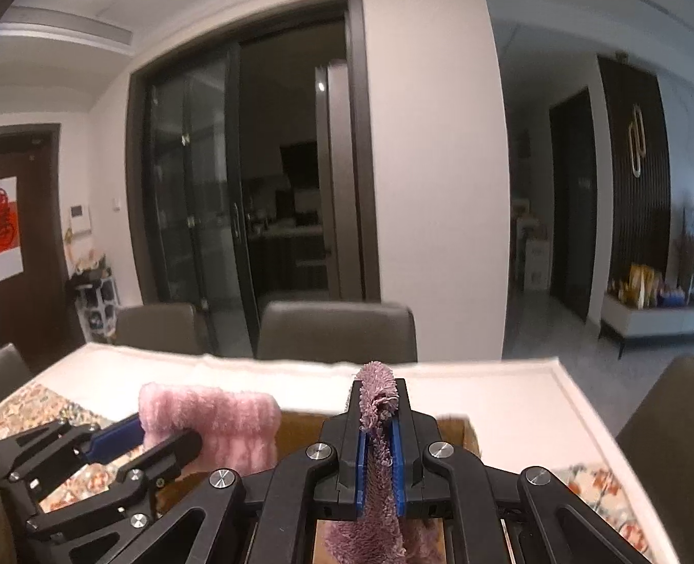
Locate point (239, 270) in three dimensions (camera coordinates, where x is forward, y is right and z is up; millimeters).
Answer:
(1671, -591, 70)

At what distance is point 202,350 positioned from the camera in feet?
2.55

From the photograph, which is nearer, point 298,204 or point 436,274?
point 436,274

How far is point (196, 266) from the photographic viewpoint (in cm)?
174.3

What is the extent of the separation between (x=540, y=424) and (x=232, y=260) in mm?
1668

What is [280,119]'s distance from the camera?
3.33m

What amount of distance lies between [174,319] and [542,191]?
3668 millimetres

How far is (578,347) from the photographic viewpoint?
6.082 feet

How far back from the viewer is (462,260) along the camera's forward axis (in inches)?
51.89

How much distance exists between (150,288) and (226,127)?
3.733 ft

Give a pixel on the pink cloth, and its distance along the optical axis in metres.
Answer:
[209, 429], 0.148 metres

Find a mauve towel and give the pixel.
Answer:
[378, 526]

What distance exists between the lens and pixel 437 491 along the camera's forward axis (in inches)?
2.47

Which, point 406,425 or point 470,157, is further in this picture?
point 470,157

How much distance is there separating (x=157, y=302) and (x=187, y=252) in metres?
0.45

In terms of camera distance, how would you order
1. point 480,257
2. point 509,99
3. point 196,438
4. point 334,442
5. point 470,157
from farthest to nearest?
point 509,99, point 480,257, point 470,157, point 196,438, point 334,442

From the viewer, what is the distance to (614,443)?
28.3cm

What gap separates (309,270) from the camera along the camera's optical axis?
3.49m

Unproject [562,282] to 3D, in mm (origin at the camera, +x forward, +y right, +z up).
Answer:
(2722, 2212, 32)
